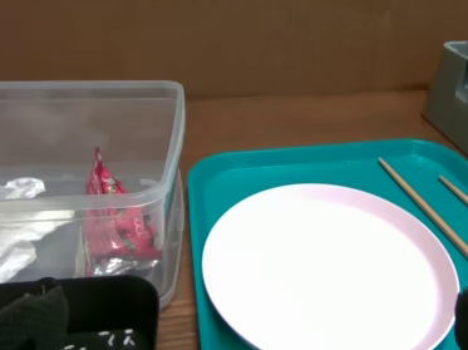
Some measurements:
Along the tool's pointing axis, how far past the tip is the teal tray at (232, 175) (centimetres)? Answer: 30.6 centimetres
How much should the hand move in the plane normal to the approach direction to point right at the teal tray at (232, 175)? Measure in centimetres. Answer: 3.2 centimetres to the left, then 13.3 centimetres down
